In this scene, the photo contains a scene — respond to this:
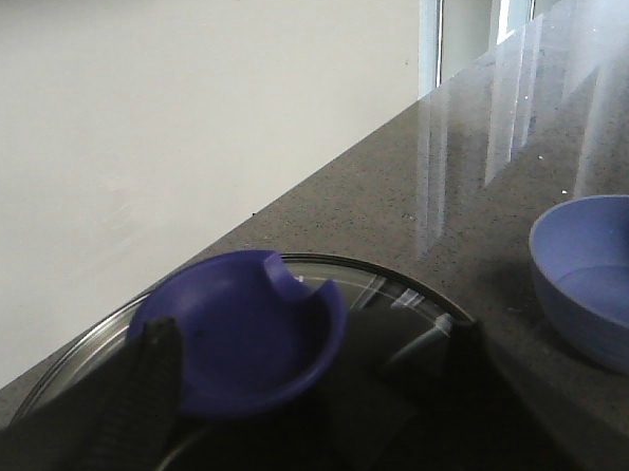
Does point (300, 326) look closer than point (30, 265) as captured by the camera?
Yes

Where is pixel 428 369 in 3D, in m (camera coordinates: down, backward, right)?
(0.049, -0.197, 0.042)

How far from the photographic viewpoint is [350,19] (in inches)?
22.63

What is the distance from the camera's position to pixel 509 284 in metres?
0.43

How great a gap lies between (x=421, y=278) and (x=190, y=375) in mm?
322

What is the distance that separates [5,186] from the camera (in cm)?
34.3

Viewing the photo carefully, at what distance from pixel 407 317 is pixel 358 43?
1.521 feet

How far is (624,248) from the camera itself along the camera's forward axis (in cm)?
40.8

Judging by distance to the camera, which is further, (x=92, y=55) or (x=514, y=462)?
(x=92, y=55)

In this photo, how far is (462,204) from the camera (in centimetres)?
53.1

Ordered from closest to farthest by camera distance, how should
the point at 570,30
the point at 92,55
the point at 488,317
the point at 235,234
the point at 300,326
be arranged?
the point at 300,326 → the point at 92,55 → the point at 488,317 → the point at 235,234 → the point at 570,30

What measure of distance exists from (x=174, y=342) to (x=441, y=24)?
64.18 inches

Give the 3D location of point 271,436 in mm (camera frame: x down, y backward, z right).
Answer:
(68, -183, -15)

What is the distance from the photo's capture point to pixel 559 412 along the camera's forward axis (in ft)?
0.25

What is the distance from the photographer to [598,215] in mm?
399

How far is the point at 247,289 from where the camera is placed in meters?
0.17

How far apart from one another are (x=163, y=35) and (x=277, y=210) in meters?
0.21

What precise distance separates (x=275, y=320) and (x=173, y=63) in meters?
0.31

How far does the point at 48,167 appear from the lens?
1.185ft

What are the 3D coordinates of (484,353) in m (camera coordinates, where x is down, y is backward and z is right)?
(0.021, -0.093, 0.030)

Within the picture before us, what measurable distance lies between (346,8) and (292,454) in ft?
1.65

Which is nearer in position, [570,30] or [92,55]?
[92,55]

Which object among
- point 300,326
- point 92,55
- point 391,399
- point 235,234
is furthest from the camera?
point 235,234
